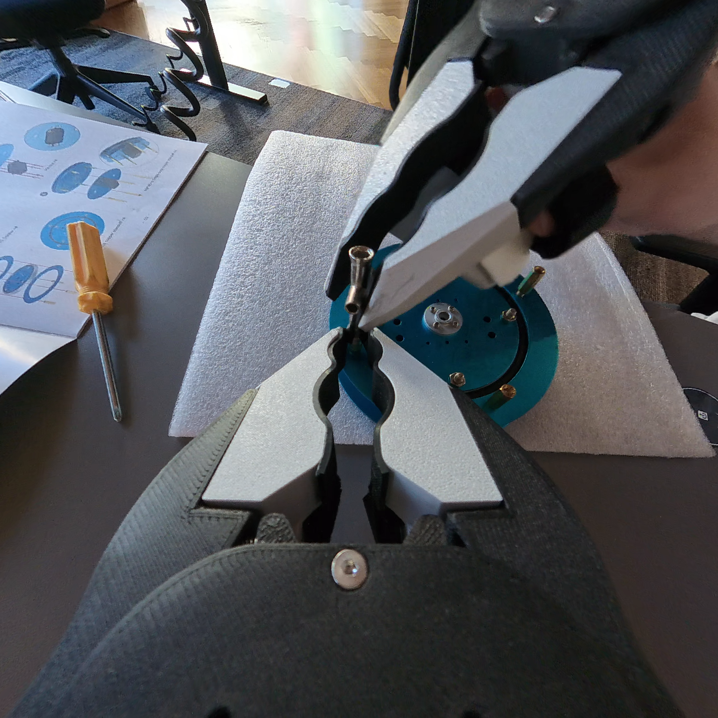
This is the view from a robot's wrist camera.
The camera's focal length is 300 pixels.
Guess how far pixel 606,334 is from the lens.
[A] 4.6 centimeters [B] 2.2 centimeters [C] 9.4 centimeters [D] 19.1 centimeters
D
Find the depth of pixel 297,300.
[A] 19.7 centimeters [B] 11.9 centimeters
A
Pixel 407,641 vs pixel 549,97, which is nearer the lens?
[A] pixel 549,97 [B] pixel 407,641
B
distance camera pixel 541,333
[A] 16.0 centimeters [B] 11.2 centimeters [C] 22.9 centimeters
A
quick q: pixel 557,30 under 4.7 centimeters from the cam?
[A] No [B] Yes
A
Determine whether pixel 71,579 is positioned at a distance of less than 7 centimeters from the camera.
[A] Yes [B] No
B
